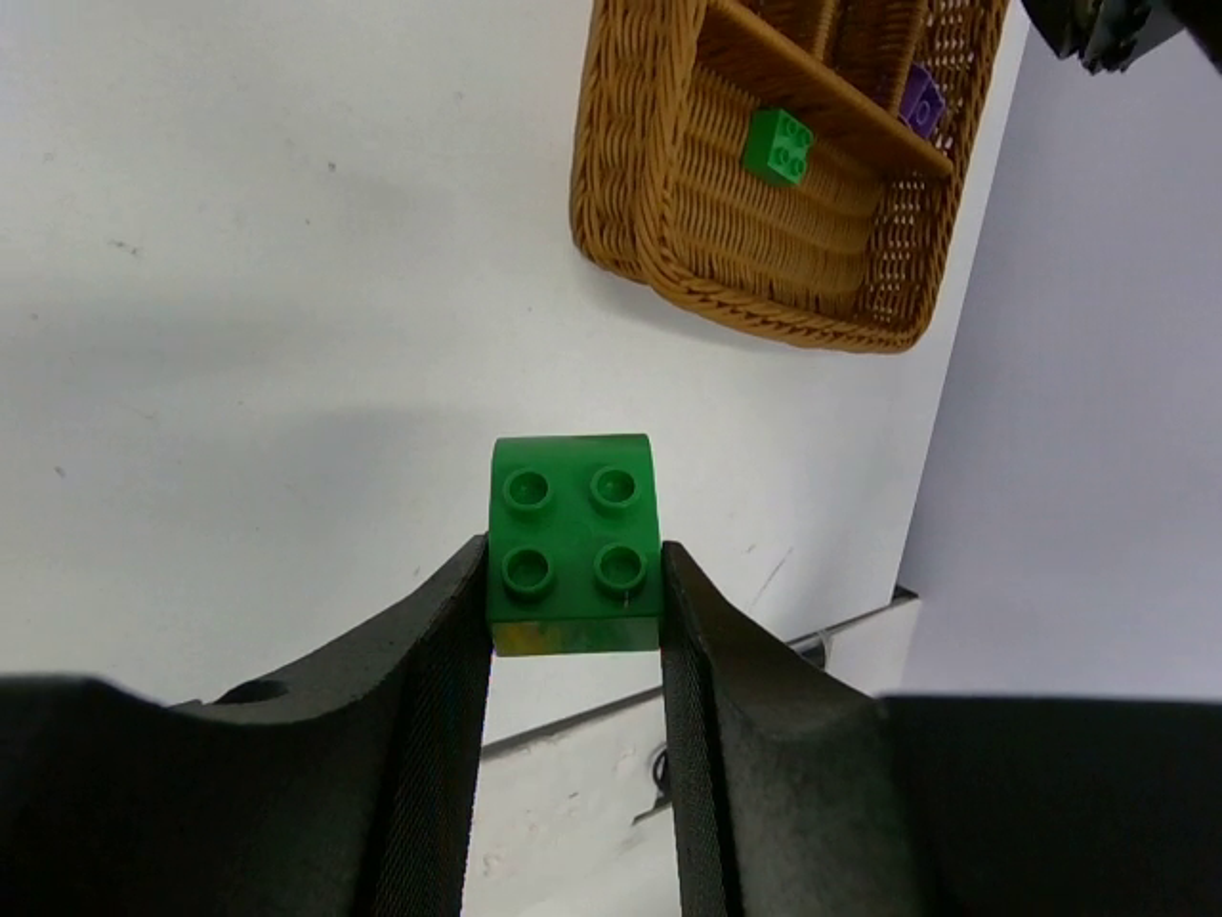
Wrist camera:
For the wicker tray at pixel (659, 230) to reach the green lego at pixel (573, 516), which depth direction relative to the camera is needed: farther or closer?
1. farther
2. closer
2
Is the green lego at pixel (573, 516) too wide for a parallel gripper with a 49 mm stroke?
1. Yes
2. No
2
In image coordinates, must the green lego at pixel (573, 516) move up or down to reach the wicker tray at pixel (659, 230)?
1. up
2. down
1
